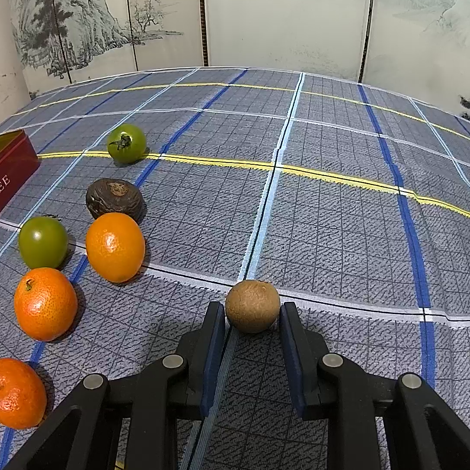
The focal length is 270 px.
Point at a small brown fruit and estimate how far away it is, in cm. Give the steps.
Pixel: (253, 303)
Edge pixels: (225, 306), (279, 306)
Size in the image = 279 - 225 = 54 px
Actual size ~ 2.4 cm
Distance from the camera = focal length * actual size / size in the image = 270 * 2.4 / 54 = 12.0 cm
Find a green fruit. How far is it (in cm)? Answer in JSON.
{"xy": [126, 139], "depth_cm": 19.7}
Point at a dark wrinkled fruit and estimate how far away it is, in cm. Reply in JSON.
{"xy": [107, 196], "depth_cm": 14.8}
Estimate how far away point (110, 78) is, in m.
0.47
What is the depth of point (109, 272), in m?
0.13
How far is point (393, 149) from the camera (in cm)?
23.9
